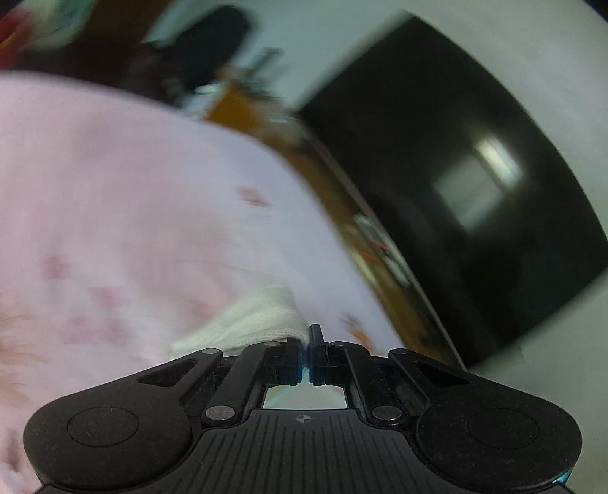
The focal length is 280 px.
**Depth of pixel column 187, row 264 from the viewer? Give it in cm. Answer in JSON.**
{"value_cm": 21.1}

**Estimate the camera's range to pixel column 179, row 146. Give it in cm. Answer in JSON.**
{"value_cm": 27.7}

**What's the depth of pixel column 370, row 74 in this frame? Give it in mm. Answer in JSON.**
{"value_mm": 865}

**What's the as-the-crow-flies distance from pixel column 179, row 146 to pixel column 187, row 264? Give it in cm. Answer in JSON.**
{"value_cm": 15.4}

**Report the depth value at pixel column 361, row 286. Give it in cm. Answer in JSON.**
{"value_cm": 45.8}

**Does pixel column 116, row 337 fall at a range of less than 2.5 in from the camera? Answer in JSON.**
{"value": false}

